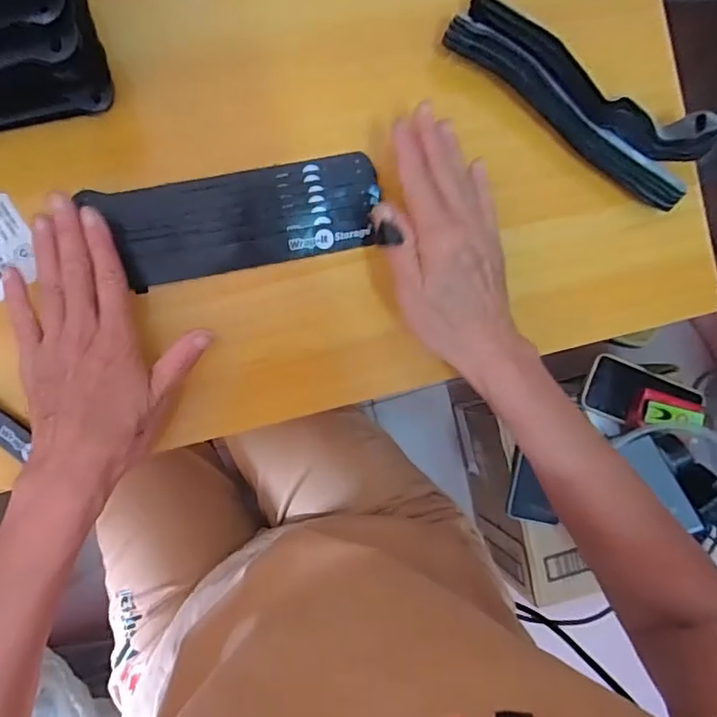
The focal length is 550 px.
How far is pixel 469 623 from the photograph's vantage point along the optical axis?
12.00 inches

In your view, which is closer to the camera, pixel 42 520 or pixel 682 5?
pixel 42 520

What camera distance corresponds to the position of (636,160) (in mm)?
401

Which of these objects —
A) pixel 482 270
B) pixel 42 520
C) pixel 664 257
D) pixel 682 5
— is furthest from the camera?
pixel 682 5

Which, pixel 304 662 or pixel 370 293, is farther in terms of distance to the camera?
pixel 370 293

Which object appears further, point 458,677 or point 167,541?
point 167,541

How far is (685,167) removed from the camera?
16.94 inches

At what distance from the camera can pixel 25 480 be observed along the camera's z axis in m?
0.283

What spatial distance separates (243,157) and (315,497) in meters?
0.272

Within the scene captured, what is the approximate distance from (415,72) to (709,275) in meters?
0.261

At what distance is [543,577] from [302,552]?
0.488 meters

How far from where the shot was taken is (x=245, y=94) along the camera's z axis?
39.4 cm

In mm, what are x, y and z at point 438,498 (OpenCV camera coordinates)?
(68, 122, 485)

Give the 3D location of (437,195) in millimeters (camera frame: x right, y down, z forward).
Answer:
(46, -97, 333)

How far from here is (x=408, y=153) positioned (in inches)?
13.40

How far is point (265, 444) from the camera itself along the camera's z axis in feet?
1.459

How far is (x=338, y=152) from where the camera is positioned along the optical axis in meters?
0.385

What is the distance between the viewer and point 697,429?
73.8 centimetres

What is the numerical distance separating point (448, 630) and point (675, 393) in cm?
61.2

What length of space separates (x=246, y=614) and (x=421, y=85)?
1.230ft

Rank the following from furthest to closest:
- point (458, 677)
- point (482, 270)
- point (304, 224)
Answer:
point (304, 224), point (482, 270), point (458, 677)

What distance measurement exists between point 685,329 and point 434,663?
892mm

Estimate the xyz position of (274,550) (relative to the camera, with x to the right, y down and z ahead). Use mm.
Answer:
(-61, 138, 390)
